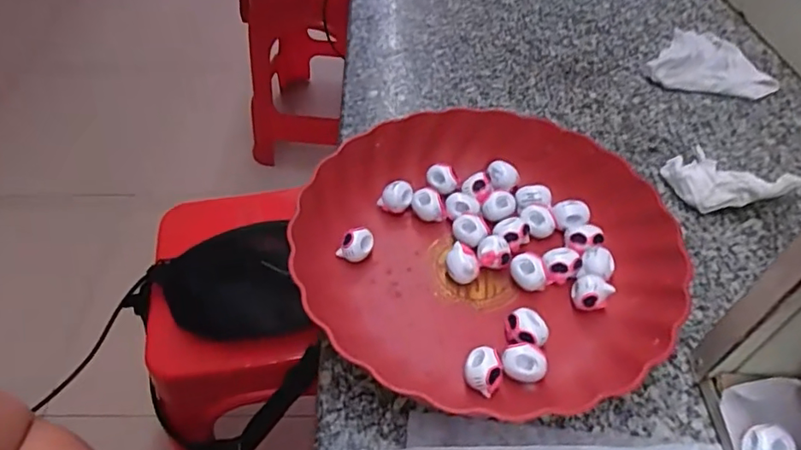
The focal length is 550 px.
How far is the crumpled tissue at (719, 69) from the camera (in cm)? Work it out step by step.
Endpoints: (645, 65), (778, 82)
Physical span ≈ 13.2 cm
Apparent span = √((778 - 645)² + (82 - 65)²) = 134 px
Depth = focal length · physical span / apparent span = 550 · 13.2 / 134 = 54.2 cm
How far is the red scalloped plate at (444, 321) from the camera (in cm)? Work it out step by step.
Endpoints: (289, 264), (690, 264)
Physical span ≈ 27.7 cm
Apparent span = 690 - 289 = 401 px
Depth = focal length · physical span / apparent span = 550 · 27.7 / 401 = 38.0 cm
